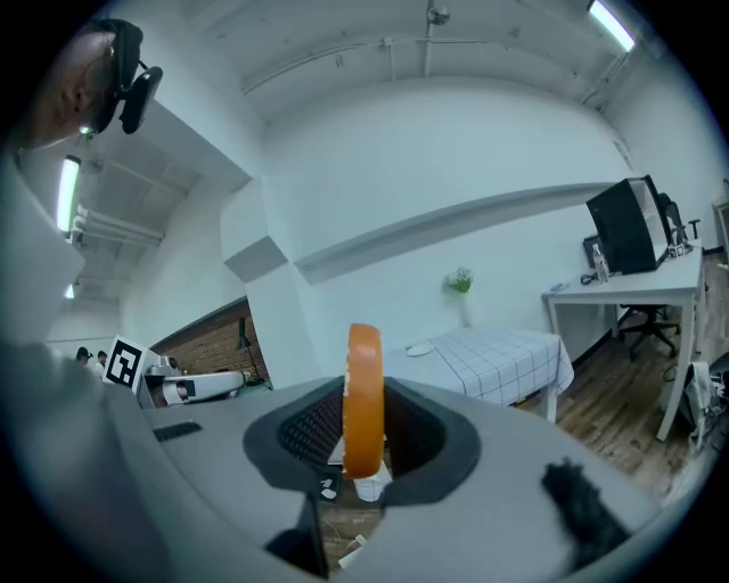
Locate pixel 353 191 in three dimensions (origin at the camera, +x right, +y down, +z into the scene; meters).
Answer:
(-0.075, -0.608, 0.972)

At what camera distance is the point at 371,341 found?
11.0 centimetres

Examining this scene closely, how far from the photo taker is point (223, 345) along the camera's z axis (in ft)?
4.13

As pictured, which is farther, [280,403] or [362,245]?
[362,245]

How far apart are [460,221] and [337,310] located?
1011 millimetres

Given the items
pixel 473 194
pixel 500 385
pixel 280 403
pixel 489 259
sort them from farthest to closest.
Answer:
1. pixel 489 259
2. pixel 473 194
3. pixel 500 385
4. pixel 280 403

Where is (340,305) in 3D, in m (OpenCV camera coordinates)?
(-0.169, 0.102, 1.110)

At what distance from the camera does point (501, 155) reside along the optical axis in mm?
835

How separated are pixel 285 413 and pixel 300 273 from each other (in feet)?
3.56

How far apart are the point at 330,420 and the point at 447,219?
1223 millimetres

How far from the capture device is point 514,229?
37.28 inches

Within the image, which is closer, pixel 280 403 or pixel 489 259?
pixel 280 403

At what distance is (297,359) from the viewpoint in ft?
3.07

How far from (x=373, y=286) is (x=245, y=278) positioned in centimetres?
85.3

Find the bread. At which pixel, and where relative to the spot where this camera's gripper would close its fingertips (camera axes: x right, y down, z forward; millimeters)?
(365, 388), offset (7, 4, -15)

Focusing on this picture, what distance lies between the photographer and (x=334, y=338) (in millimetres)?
1107

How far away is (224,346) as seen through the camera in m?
1.25

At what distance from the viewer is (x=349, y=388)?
91 millimetres
